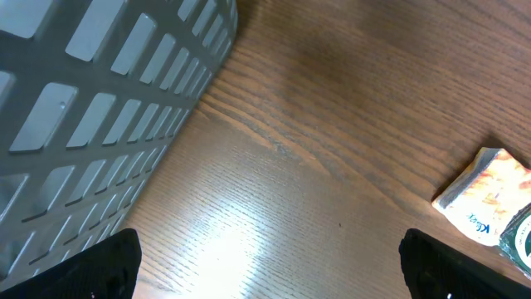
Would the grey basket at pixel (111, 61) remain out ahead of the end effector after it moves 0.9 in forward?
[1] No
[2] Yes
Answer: 2
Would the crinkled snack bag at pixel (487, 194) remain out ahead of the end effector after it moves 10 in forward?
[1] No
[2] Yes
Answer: 1
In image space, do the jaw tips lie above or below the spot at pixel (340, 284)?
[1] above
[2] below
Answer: 1
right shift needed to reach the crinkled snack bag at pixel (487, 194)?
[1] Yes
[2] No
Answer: 1
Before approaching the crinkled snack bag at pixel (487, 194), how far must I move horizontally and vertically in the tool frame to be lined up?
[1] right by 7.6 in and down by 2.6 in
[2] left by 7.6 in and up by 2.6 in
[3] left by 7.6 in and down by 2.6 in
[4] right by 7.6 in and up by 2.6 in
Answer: 1
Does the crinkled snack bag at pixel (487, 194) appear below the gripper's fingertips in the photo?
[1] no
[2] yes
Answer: 1
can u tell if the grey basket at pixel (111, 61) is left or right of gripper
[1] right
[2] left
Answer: 2
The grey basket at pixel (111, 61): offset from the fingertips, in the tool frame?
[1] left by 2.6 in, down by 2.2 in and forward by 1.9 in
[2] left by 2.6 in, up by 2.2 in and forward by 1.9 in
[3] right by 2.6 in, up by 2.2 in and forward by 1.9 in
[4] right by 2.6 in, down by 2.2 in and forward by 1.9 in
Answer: 2
